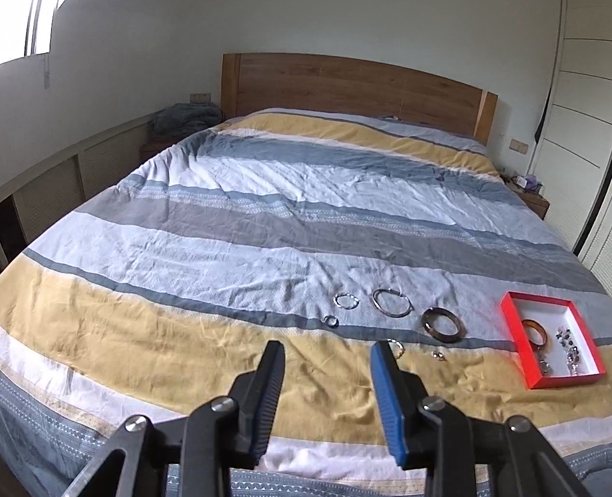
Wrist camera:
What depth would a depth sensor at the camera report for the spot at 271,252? 0.583 m
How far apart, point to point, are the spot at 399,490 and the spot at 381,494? 0.023 m
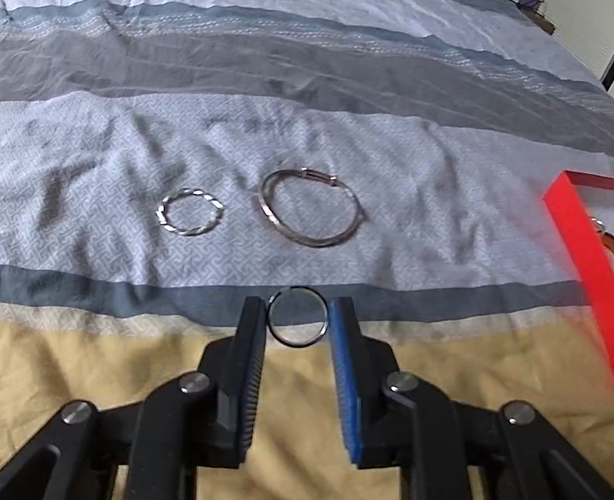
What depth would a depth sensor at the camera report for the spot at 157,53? 0.350 m
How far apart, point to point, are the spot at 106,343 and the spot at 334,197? 0.181 m
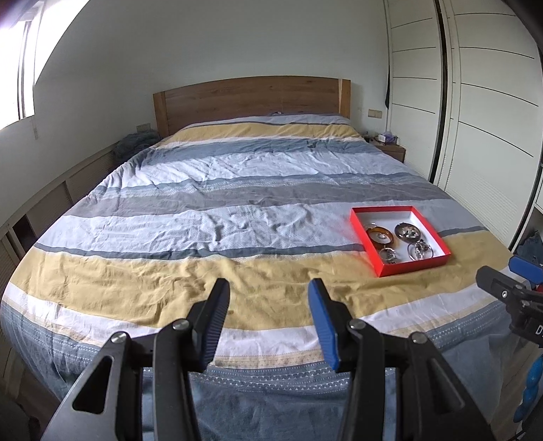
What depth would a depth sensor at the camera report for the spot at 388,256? 0.425 m
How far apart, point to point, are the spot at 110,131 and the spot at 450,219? 2.486 m
